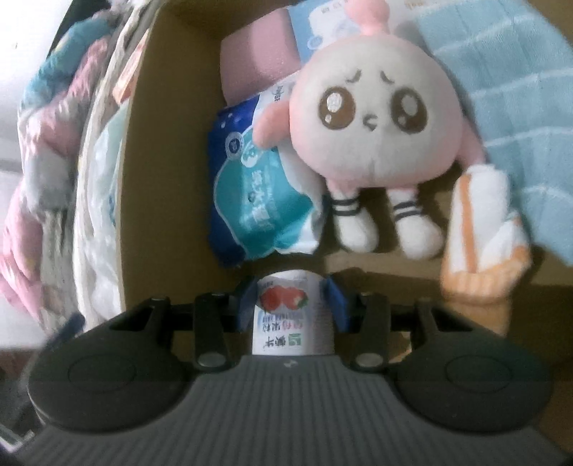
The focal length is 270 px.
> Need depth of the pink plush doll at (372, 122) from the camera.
Its depth is about 11.1 centimeters.
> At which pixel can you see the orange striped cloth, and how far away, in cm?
(480, 243), 11.3 centimeters
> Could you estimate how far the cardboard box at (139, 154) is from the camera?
Close to 16.6 centimeters.
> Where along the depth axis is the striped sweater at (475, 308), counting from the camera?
I can't tell, because I don't see any striped sweater.
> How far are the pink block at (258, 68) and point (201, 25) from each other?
That's roughly 10.8 centimeters.
